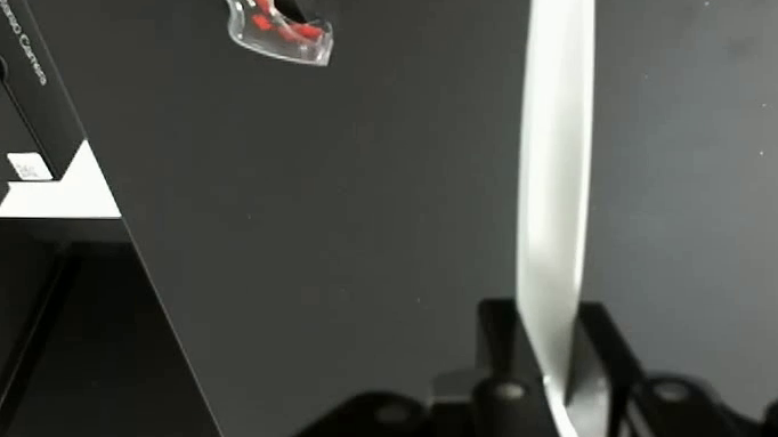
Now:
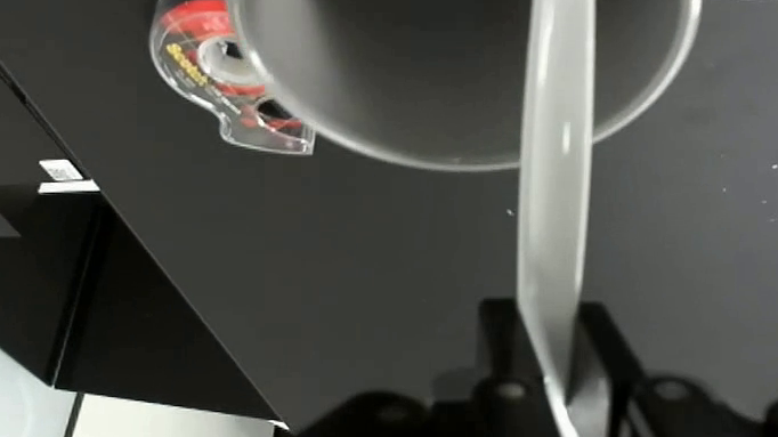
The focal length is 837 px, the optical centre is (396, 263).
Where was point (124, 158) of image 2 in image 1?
[114, 79]
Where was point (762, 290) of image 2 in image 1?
out of view
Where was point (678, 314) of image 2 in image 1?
[692, 328]
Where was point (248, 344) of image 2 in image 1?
[215, 355]
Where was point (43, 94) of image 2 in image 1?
out of view
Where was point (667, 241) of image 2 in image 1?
[692, 223]
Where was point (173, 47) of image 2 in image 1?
out of view
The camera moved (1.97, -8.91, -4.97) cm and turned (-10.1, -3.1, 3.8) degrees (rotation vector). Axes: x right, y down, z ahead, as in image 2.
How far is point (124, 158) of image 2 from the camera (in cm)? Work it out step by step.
Match in image 1: (114, 79)
Lens distortion: small
Corrected for the turn = (114, 79) rotated by (10.1, 3.1, -3.8) degrees = (133, -60)
Disparity in y = -60 - 158 = -218 px
Pixels from centre = -60 - 263 = -323 px
Depth = (focal length · move down - pixels from centre · move ahead) / disparity = (837 · (-8.91) - (-323) · (-4.97)) / (-218) = (-7457.67 - 1605.31) / (-218) = -9062.98 / (-218) = 41.6 cm
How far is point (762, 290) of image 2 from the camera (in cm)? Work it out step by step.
Match in image 1: out of view, so can't triangulate
Depth by eye ≈ 48.0 cm
